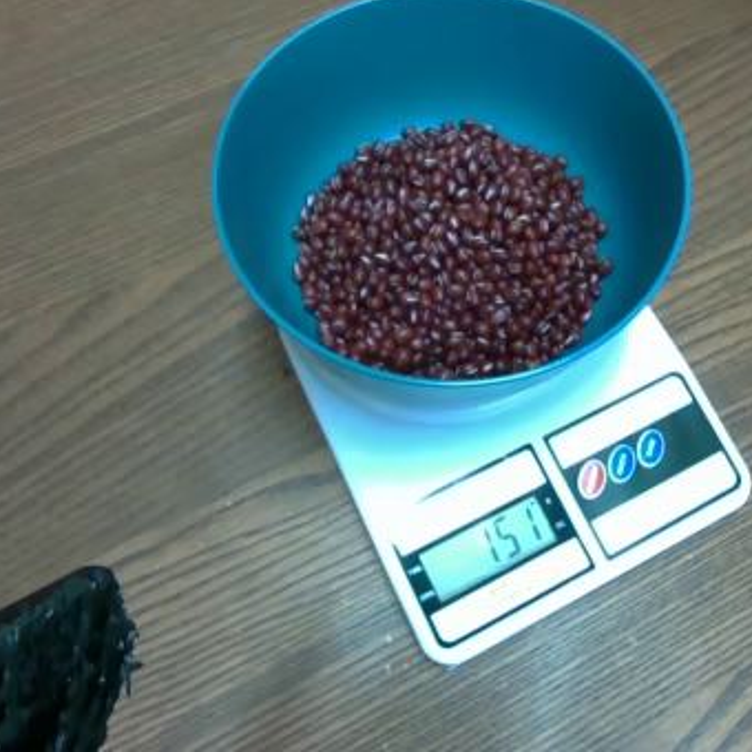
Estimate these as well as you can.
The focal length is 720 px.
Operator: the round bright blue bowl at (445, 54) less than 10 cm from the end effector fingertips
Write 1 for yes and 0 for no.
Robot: 0
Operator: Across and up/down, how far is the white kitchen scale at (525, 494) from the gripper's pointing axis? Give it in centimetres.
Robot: 1.8 right; 10.7 down
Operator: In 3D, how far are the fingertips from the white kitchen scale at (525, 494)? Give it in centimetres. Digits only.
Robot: 19.9
